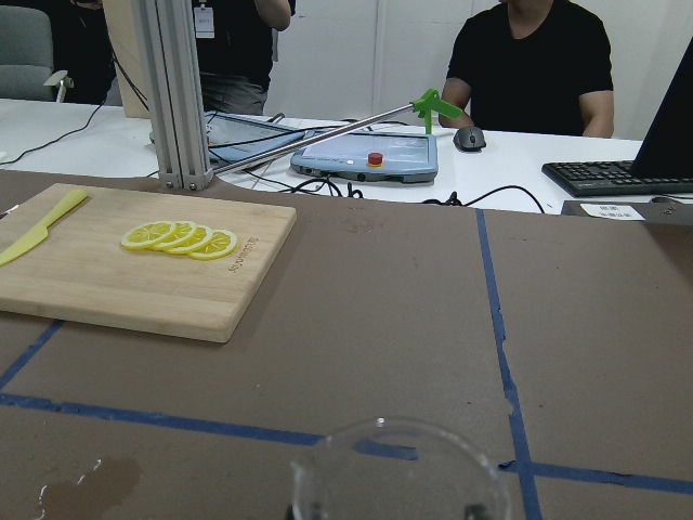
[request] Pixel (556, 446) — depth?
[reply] 35.5 centimeters
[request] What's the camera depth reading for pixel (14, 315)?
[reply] 45.8 centimeters
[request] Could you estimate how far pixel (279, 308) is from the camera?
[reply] 47.9 centimeters
